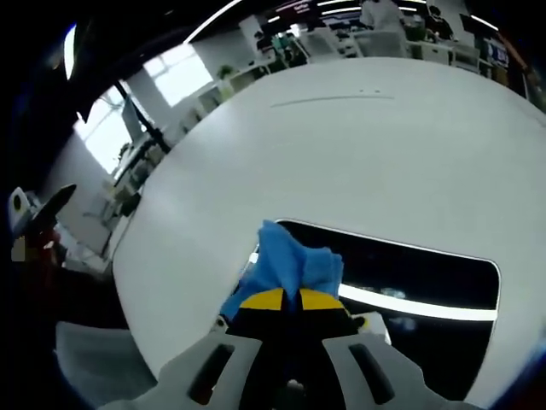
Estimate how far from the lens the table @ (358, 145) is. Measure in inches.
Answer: 8
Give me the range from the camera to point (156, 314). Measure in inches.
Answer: 6
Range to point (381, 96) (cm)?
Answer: 27
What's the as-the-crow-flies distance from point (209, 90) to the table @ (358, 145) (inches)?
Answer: 196
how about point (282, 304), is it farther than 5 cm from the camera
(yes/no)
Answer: Yes
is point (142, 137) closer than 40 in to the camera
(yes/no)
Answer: Yes
